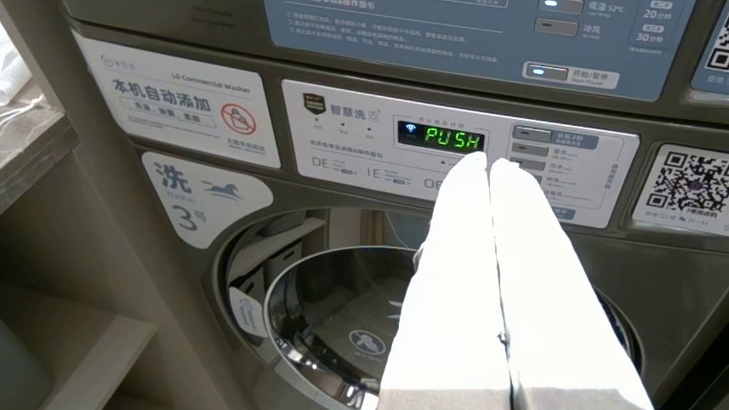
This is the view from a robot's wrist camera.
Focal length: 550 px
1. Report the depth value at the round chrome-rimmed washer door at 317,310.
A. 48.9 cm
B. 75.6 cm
B
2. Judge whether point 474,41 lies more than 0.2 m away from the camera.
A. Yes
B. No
A
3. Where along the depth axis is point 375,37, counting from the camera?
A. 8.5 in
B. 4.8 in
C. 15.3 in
C
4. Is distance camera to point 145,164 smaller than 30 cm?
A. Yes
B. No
B
